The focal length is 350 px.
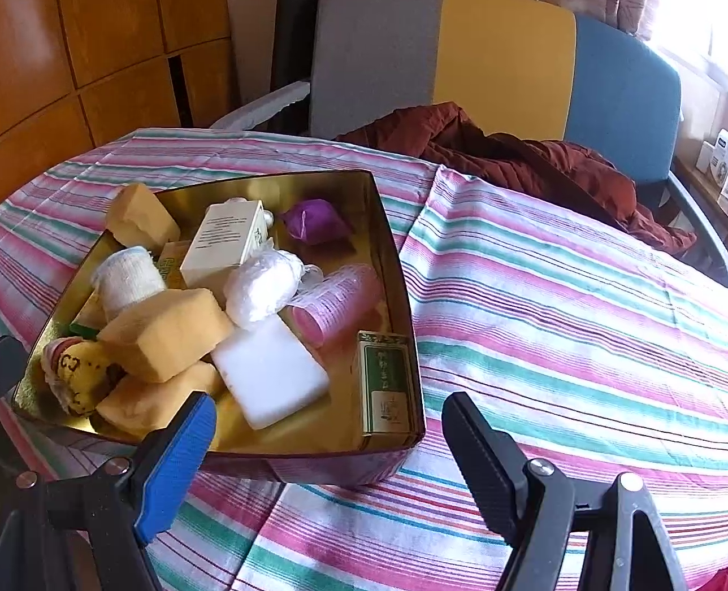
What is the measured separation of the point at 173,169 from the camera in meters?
0.478

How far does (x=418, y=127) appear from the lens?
0.559 m

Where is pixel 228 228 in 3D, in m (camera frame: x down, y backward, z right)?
(-0.056, -0.269, -0.112)

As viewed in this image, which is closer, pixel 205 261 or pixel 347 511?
pixel 347 511

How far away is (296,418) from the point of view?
21.3 cm

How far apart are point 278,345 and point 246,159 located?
38.2 cm

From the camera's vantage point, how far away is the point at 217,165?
1.564ft

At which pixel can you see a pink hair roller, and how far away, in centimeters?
(337, 304), 23.9 centimeters

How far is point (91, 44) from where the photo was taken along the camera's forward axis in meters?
0.554

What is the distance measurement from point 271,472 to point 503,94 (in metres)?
0.976

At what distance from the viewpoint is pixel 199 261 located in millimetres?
238

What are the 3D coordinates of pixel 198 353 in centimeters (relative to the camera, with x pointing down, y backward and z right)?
(3.5, -19.0, -9.9)

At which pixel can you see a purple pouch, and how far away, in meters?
(317, 222), 0.317 meters

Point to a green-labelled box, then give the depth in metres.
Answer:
[388, 386], 0.192 metres

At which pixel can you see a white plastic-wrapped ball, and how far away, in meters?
(260, 287), 0.216 meters

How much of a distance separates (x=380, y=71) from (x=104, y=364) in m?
0.982

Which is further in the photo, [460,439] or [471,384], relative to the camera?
[471,384]

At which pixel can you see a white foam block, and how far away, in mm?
[272,374], 206 mm

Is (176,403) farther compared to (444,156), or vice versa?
(444,156)

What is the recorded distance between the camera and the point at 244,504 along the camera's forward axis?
0.556ft

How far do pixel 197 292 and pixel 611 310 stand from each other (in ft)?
1.243

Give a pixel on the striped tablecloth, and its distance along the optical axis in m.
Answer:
(591, 301), 0.306 m

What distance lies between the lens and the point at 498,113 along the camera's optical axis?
802 mm
